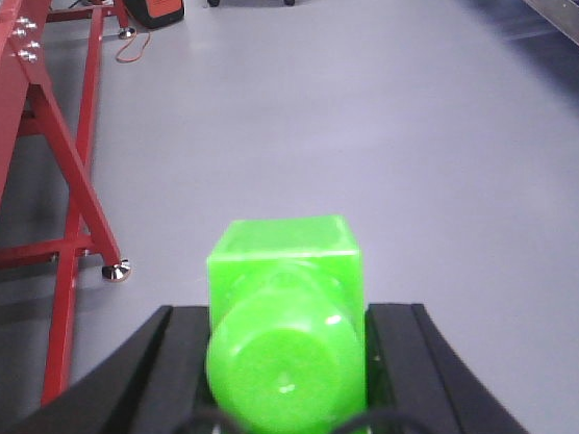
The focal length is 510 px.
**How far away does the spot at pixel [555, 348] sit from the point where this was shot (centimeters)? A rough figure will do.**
130 centimeters.

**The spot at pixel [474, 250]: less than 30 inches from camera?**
No

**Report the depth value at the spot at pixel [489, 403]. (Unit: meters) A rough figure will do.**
It's 0.08 meters away.

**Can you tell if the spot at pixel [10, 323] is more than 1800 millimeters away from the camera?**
No

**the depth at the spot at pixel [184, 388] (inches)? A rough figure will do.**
Approximately 3 inches.

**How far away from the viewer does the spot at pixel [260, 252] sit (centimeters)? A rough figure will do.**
Roughly 10 centimeters.

